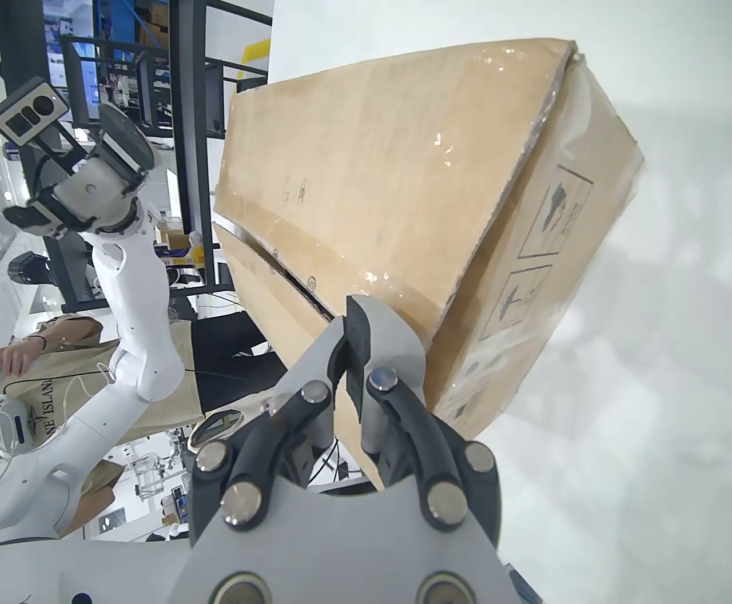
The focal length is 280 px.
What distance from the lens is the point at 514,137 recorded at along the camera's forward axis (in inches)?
3.09

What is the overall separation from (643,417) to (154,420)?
3.346ft

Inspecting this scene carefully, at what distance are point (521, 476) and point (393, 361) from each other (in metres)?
0.290

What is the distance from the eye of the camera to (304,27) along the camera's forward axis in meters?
0.418

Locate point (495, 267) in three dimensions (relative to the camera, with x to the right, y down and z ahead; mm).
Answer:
(47, -12, 95)

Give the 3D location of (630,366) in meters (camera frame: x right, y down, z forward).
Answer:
(0.198, 0.047, 0.190)

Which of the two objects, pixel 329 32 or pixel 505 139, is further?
pixel 329 32

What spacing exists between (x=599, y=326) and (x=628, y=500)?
0.475 feet

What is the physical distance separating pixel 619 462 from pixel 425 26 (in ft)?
1.449

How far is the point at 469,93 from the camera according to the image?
0.087 m

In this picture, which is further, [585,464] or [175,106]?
[175,106]

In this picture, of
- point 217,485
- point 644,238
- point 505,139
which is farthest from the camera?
point 644,238

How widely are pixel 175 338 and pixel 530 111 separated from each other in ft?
3.221

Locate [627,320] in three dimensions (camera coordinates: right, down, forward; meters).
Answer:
(0.192, 0.013, 0.187)

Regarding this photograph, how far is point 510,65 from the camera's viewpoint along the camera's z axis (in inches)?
3.01

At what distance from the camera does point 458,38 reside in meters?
0.237

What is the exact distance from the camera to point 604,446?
0.211 metres

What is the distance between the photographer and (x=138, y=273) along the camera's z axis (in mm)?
416

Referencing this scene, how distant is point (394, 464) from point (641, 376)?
223 mm

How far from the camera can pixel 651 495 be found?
188 millimetres

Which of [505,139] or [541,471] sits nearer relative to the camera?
[505,139]

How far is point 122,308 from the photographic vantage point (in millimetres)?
427

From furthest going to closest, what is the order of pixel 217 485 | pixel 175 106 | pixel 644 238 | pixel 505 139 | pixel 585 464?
pixel 175 106, pixel 585 464, pixel 644 238, pixel 505 139, pixel 217 485
